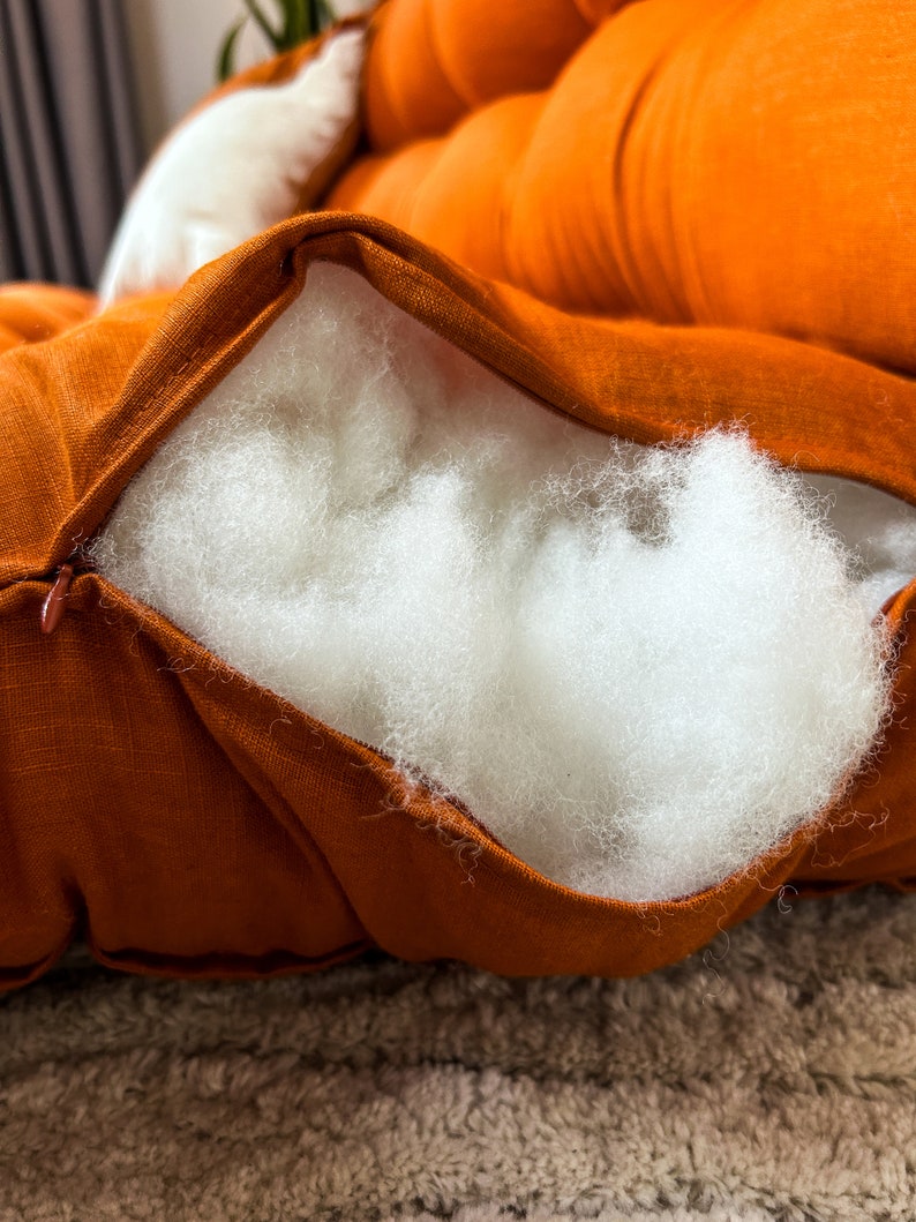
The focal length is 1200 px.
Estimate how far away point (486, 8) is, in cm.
79.2
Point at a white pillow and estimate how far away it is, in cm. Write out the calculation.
Position in the image: (233, 172)
Edges: (99, 294), (362, 53)
Size in pixels = sqrt((362 - 99)**2 + (294 - 53)**2) = 357 px
Real size ~ 27.0 cm
Distance from the camera = focal length * real size / size in pixels = 1200 * 27.0 / 357 = 90.8 cm
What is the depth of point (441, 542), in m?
0.343
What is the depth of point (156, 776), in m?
0.353
